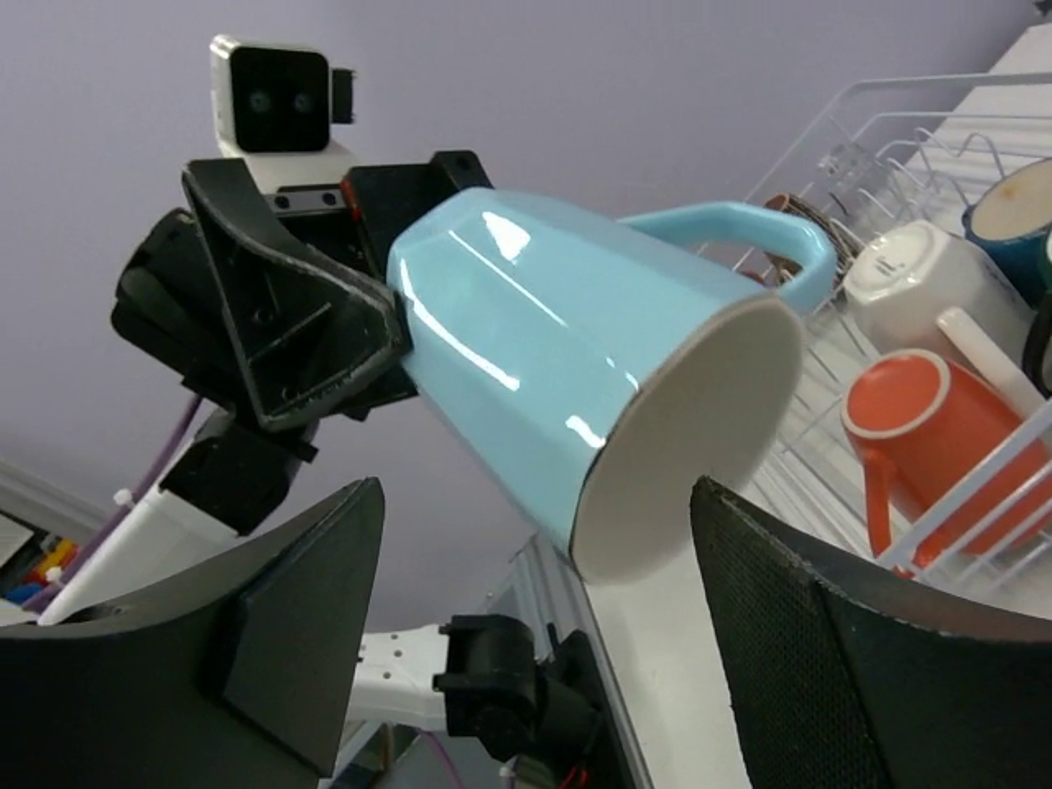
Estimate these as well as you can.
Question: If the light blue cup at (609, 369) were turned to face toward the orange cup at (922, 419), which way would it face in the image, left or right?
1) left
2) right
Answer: 2) right

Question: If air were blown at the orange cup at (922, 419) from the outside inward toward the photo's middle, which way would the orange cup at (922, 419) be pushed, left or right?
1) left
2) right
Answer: 1) left

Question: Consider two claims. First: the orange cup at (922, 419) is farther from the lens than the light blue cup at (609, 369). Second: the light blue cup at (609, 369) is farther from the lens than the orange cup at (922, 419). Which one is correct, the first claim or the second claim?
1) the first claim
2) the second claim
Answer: 1) the first claim

